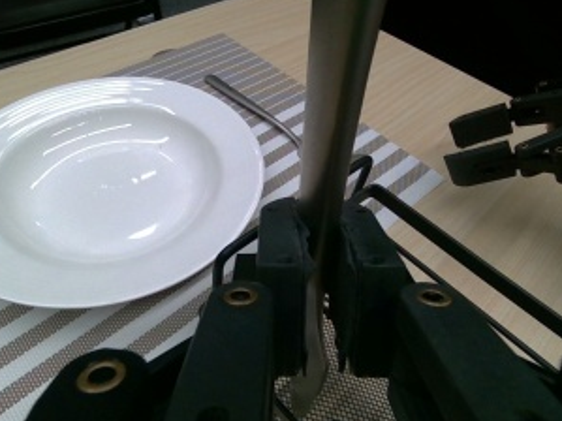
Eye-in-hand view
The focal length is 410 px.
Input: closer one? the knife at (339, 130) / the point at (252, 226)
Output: The knife at (339, 130)
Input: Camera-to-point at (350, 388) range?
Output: Roughly 231mm
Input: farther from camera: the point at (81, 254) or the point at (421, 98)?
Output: The point at (421, 98)
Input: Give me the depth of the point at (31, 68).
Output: Roughly 399mm
